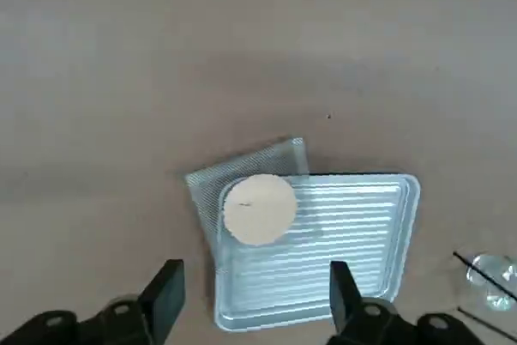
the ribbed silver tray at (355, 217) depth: 420 millimeters.
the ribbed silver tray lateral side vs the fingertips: Right.
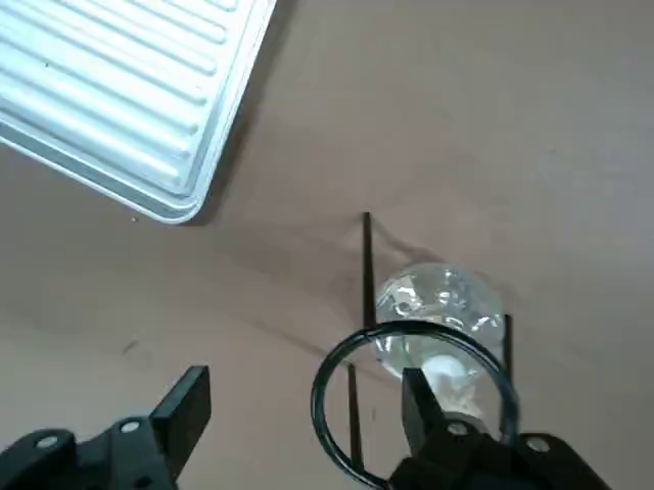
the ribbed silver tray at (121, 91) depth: 271 millimeters.
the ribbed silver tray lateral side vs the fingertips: Left.
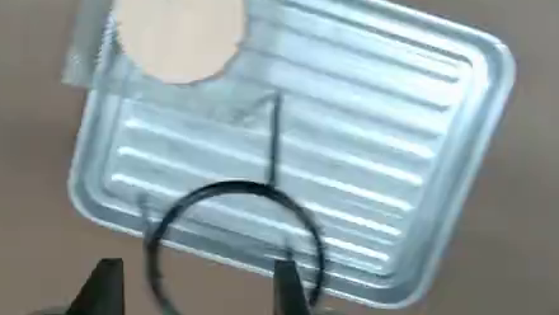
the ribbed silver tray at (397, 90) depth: 326 millimeters.
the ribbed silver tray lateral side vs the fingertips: Right.
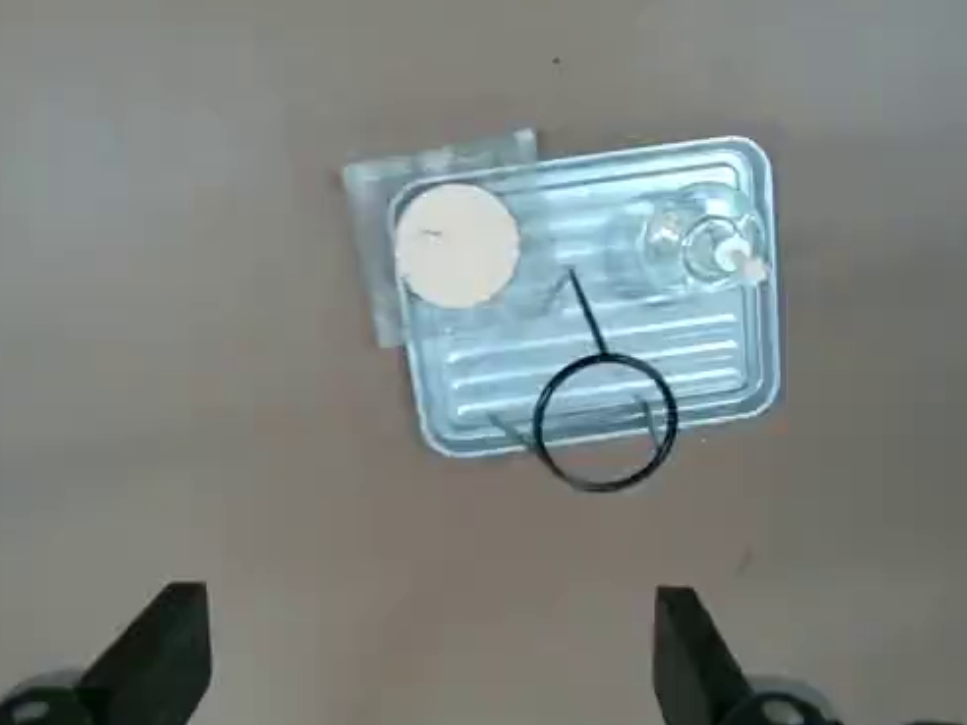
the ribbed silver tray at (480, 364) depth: 544 millimeters.
